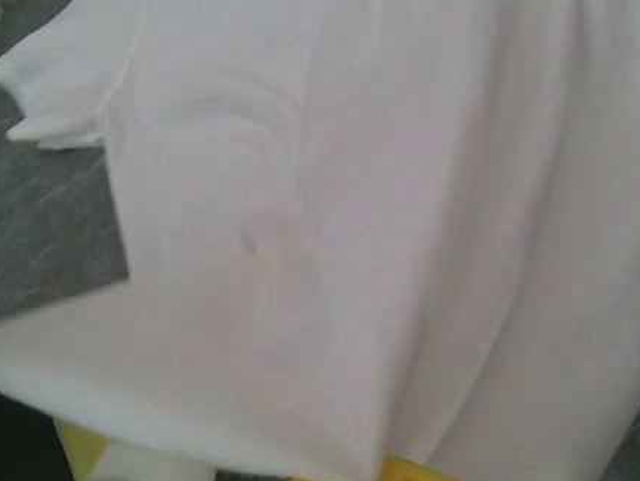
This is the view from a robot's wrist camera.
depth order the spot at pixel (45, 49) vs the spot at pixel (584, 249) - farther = spot at pixel (45, 49)
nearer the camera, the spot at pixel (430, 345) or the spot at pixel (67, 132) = spot at pixel (430, 345)
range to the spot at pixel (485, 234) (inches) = 10
